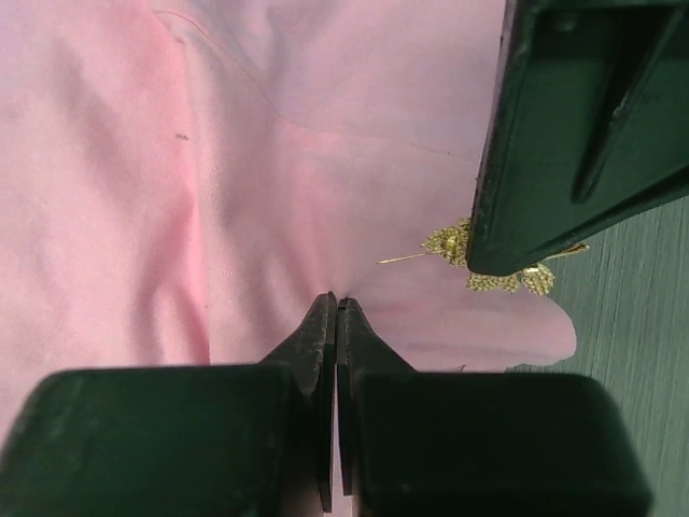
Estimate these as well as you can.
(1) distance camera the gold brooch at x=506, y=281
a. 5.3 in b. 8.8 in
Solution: a.
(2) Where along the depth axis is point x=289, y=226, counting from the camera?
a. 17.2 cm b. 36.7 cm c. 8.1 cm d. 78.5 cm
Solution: a.
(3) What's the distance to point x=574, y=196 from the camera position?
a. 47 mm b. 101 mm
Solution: b.
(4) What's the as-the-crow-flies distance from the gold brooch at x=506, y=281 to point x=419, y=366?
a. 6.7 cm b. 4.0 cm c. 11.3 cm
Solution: a.
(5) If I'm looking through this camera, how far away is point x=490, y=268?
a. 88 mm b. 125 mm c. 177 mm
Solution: b.
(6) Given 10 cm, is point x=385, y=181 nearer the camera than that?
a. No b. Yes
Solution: a.
